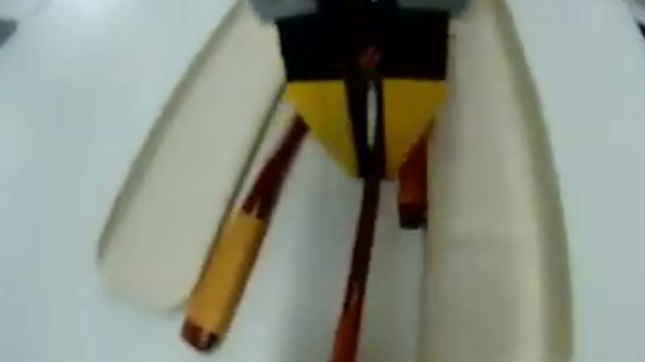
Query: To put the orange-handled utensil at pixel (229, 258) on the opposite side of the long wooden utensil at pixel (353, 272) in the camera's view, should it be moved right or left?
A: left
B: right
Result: B
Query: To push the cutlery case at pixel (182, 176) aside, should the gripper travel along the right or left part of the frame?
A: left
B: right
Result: A
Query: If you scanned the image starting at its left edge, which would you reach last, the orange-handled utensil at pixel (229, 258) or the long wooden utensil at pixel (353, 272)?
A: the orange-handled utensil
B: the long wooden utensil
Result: B
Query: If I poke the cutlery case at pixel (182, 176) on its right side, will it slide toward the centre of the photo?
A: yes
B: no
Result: B
